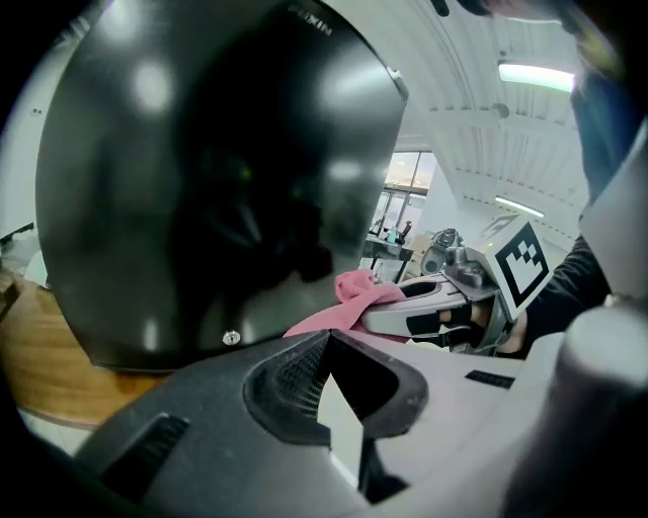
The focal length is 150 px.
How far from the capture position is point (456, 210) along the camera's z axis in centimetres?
409.7

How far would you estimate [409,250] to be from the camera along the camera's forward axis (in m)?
1.658

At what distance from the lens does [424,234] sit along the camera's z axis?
4922 millimetres

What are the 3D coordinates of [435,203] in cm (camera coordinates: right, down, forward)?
(380.1, -183.3, 457.7)

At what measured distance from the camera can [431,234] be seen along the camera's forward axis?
4729mm

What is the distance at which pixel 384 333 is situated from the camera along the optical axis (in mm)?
149

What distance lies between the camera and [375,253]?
1287 mm

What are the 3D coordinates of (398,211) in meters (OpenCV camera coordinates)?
(2.976, -1.854, 5.983)

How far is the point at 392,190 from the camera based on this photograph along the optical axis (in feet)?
20.113

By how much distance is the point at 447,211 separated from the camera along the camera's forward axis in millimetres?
4314

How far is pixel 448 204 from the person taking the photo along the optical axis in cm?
427.5

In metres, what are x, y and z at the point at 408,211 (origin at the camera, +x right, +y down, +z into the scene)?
(3.272, -1.783, 5.659)
